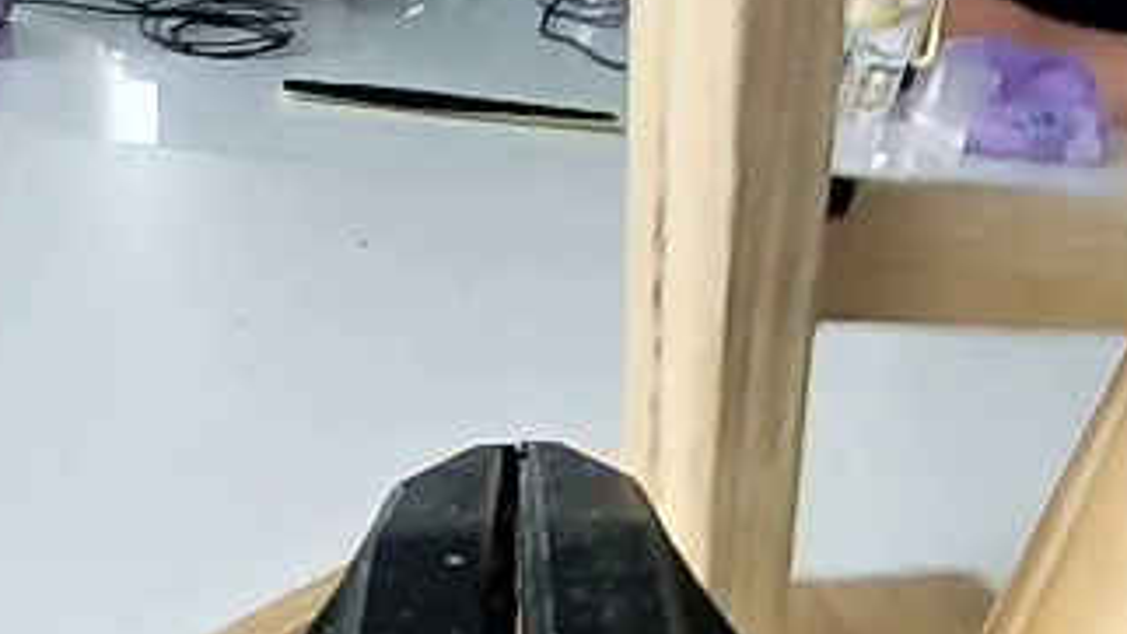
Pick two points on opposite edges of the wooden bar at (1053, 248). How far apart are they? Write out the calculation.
Real size ≈ 2.3 cm
Endpoints: (1049, 328), (1057, 195)
Apparent size = sqrt((1057 - 1049)^2 + (328 - 195)^2) = 133 px
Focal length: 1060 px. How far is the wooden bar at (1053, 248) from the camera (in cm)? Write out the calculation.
Distance = focal length * real size / apparent size = 1060 * 2.3 / 133 = 18.3 cm
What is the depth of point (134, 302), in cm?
38.3
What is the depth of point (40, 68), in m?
0.591
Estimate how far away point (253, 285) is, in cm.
41.0
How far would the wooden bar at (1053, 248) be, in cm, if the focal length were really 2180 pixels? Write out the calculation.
Distance = focal length * real size / apparent size = 2180 * 2.3 / 133 = 37.7 cm
